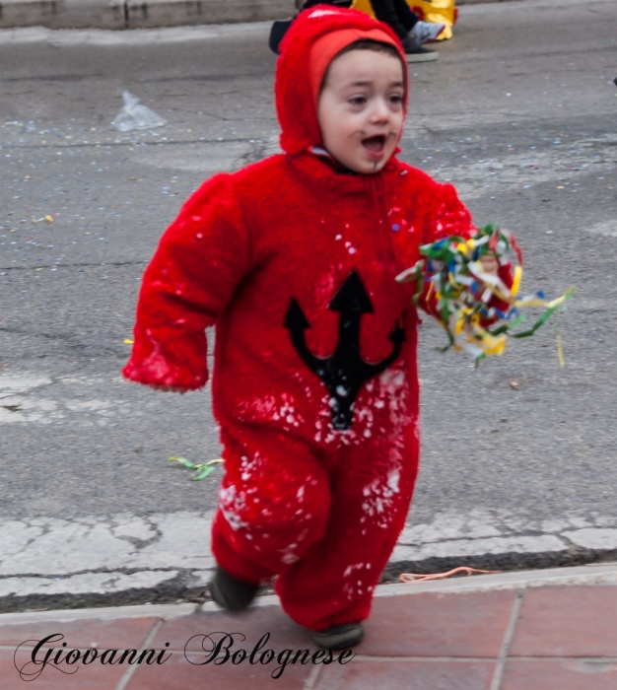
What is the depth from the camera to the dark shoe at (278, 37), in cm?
1357.8
